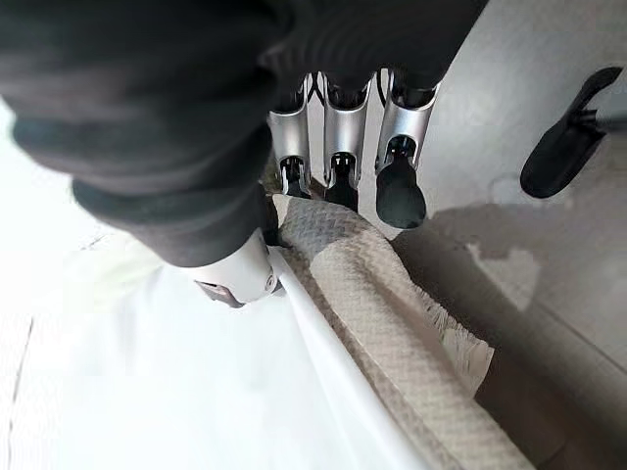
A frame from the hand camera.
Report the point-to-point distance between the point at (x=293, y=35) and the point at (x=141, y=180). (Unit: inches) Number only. 1.7
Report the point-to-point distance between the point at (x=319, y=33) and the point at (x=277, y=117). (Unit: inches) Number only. 2.7
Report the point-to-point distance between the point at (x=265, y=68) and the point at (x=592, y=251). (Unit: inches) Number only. 23.7
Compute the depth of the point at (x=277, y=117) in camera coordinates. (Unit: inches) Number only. 5.1
